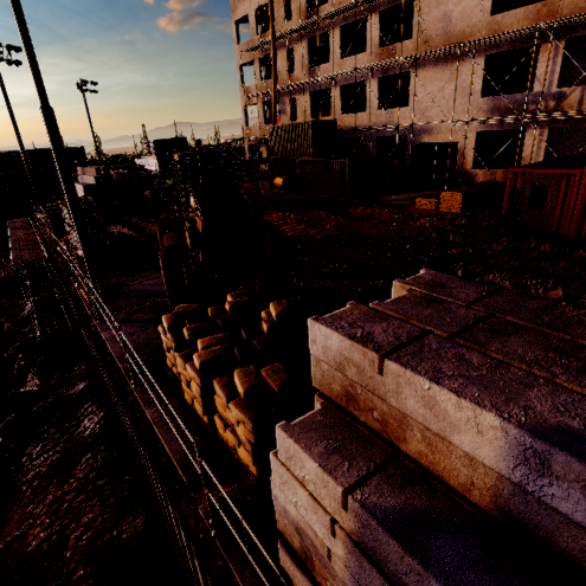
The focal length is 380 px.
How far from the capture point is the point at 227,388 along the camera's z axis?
5.61 m

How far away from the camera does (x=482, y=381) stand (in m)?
2.51

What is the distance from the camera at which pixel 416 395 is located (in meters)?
2.66

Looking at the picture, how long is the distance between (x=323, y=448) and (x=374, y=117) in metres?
30.9

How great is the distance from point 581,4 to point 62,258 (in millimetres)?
27204

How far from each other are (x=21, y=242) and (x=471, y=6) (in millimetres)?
29385

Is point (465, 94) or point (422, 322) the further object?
point (465, 94)

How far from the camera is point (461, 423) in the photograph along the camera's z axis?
241 cm

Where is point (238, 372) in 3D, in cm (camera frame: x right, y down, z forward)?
(-83, 120, 565)

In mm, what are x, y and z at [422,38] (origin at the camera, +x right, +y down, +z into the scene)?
(8253, -16336, 25039)

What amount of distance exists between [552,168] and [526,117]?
731 cm

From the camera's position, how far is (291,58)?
37297mm

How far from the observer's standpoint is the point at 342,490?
2651 mm

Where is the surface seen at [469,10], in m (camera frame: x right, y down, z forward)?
(10.05, -16.16, 22.42)

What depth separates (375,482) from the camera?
8.91 feet

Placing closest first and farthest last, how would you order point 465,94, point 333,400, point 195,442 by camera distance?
point 333,400 < point 195,442 < point 465,94

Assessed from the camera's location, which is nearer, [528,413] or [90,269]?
[528,413]

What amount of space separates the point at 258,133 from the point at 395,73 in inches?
746

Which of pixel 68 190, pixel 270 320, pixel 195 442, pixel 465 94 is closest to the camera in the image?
pixel 195 442

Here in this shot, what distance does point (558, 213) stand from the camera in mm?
14586

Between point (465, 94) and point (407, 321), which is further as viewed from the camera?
point (465, 94)

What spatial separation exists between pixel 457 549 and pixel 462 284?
97.8 inches

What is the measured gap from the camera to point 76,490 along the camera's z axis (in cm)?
1290
